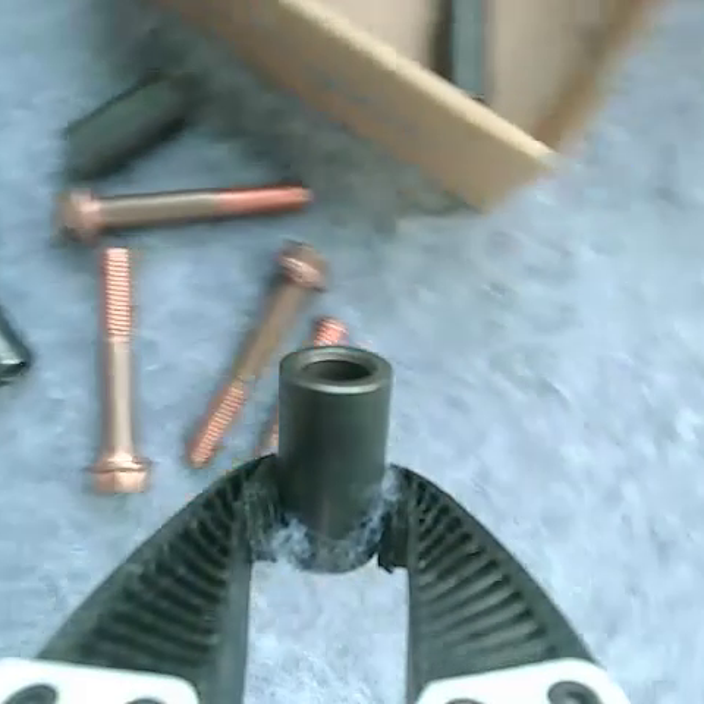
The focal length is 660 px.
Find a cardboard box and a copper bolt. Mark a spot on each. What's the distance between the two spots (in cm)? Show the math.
Cardboard box: at (354, 57), depth: about 17.0 cm
Copper bolt: at (301, 277), depth: about 20.1 cm
Offset across the image: about 5.5 cm
Depth offset = 20.1 - 17.0 = 3.1 cm
Straight-line distance = sqrt(offset across the image^2 + depth offset^2) = sqrt(5.5^2 + 3.1^2) = 6.3 cm
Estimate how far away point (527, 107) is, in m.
0.222
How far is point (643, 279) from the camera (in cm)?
22.5
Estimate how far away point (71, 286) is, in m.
0.206
